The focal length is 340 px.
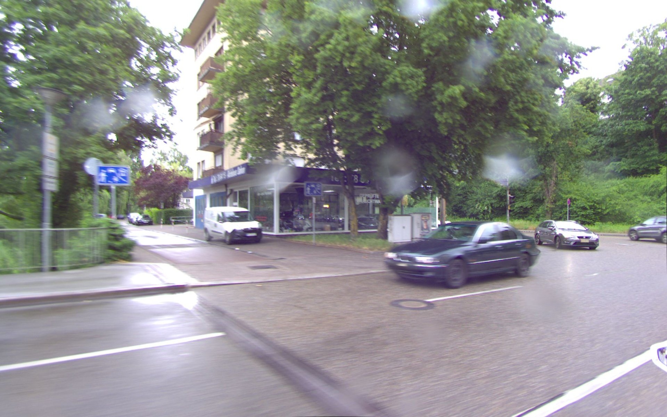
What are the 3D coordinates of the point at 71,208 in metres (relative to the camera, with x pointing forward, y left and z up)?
(18.95, 14.64, 0.14)

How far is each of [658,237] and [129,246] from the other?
101ft

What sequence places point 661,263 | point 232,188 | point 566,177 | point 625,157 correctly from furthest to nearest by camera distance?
point 625,157 > point 566,177 > point 232,188 > point 661,263

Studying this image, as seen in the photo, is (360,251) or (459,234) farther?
(360,251)

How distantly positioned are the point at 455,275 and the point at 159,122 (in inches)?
870

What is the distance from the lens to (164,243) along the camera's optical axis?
1545 centimetres

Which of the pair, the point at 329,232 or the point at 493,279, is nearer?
the point at 493,279

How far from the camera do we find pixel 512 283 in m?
7.86

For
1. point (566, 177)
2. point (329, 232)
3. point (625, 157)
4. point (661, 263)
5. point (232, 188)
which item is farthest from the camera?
point (625, 157)

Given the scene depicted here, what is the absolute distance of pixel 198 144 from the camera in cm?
2823

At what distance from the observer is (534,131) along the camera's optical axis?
12.5 m

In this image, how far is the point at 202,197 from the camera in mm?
31413

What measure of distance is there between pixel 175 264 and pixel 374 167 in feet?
28.9

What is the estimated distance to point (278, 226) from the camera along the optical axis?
66.3 feet

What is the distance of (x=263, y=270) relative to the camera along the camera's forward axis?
888 centimetres

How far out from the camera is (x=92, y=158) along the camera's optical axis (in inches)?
479

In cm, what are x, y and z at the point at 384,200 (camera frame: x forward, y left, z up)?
(1583, -223, 48)

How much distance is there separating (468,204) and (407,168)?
3703cm

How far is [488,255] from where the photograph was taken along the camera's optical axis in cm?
812

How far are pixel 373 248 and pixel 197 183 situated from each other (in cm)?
2069

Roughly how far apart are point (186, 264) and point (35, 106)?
872 centimetres

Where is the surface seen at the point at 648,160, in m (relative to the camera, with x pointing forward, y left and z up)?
(39.18, -35.83, 5.60)

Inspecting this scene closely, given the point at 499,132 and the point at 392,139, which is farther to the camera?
the point at 392,139
